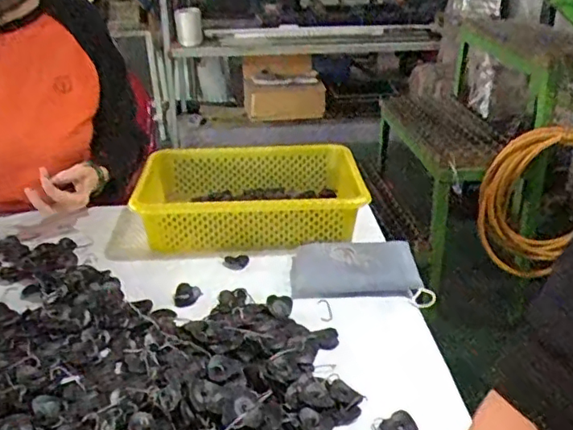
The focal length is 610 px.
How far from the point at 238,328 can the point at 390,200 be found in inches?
50.55

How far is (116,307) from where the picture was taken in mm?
783

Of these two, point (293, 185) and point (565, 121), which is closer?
point (293, 185)

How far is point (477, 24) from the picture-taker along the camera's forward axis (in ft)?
8.813

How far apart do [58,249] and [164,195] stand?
23.6 cm

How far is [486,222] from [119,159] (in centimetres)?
92.8

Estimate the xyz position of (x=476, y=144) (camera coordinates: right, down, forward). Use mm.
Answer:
(534, -198, 1715)

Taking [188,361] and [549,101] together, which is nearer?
[188,361]

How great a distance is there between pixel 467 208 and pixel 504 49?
1258 mm

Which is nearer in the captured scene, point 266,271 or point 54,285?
point 54,285

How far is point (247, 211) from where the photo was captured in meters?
0.913

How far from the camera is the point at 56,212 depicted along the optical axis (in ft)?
3.166

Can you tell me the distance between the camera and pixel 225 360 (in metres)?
0.655

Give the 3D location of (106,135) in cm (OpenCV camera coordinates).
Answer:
(-38.0, -16.7, 128.6)

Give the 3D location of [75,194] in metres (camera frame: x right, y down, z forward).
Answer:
(-0.339, -0.033, 0.976)

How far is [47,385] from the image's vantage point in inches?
25.12

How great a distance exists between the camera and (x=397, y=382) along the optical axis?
0.663m

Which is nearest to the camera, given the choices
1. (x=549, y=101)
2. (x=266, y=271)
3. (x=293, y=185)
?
(x=266, y=271)

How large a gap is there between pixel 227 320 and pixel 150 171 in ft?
1.260

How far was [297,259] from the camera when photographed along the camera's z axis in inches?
35.23

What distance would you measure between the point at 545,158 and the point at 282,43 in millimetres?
1511

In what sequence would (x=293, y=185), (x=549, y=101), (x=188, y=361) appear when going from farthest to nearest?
1. (x=549, y=101)
2. (x=293, y=185)
3. (x=188, y=361)

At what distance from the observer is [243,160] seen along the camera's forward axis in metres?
1.134
